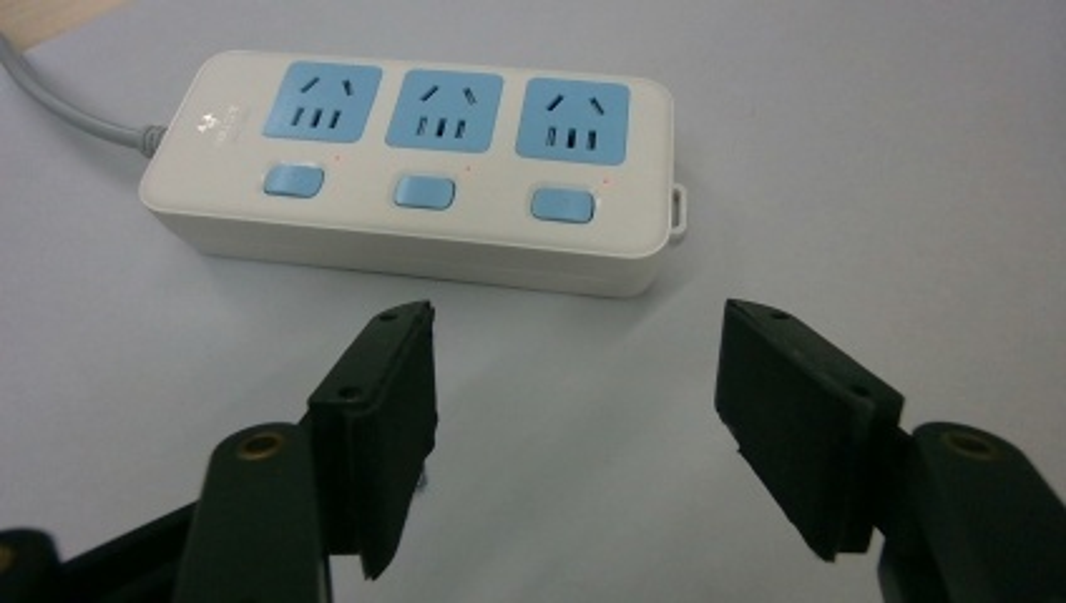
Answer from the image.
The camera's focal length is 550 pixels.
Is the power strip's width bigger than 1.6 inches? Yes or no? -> yes
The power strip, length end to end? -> approx. 7.0 inches
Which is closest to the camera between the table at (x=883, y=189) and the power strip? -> the power strip
